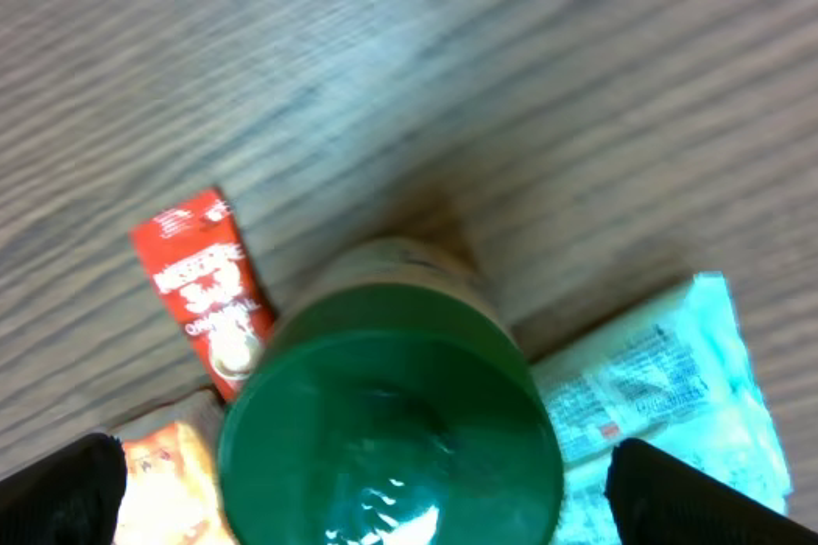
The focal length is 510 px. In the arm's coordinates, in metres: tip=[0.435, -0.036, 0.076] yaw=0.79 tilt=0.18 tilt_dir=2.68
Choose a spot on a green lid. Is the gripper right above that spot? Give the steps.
Green lid: pixel (390, 457)
Where the gripper would land: (368, 463)
Offset right in the picture ≈ 0.004 m
Offset up in the picture ≈ 0.006 m
Picture right, in the arm's axes = (cos(yaw), sin(yaw)) = (cos(0.79), sin(0.79)) = (0.704, 0.710)
Picture up, in the arm's axes = (-sin(yaw), cos(yaw)) = (-0.710, 0.704)
Move = offset right × picture right + offset up × picture up = 0.004 × (0.704, 0.710) + 0.006 × (-0.710, 0.704) = (-0.001, 0.007) m
Target = tip + move = (0.435, -0.036) + (-0.001, 0.007) = (0.434, -0.029) m
Distance to move = √((-0.001)² + 0.007²) = 0.007 m
Lined up (within 0.02 m)? 0.007 < 0.02, so yes
